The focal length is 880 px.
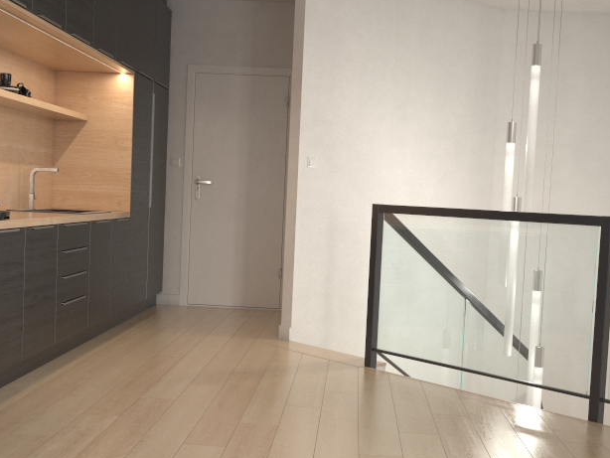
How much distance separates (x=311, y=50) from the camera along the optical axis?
20.3ft

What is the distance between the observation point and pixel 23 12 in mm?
4420

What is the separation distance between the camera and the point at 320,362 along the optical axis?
5483 mm

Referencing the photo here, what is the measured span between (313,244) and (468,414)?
7.58 feet

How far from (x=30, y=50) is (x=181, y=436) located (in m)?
3.07

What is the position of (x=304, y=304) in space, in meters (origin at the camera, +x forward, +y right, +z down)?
(6.30, 0.00, 0.54)

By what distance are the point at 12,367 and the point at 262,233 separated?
351 centimetres

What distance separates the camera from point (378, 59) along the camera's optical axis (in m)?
6.65

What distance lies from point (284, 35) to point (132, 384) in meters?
4.07

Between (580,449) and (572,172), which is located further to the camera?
(572,172)

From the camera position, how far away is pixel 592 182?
7639 millimetres

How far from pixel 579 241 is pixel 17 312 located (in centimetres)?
285

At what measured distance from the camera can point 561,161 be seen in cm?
764

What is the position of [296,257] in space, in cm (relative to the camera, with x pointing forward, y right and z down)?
(622, -6, 20)

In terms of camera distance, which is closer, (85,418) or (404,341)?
(85,418)

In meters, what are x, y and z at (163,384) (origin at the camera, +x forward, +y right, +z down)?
(4.65, -0.75, 0.83)

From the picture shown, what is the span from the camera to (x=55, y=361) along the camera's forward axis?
515cm

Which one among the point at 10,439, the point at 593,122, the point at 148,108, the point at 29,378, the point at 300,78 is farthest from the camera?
the point at 593,122

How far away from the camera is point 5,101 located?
5.34 metres

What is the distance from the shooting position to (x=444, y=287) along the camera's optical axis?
16.3 feet

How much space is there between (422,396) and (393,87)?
9.56ft

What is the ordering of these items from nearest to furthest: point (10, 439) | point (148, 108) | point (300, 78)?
point (10, 439) → point (300, 78) → point (148, 108)

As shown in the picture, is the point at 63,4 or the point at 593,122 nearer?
the point at 63,4
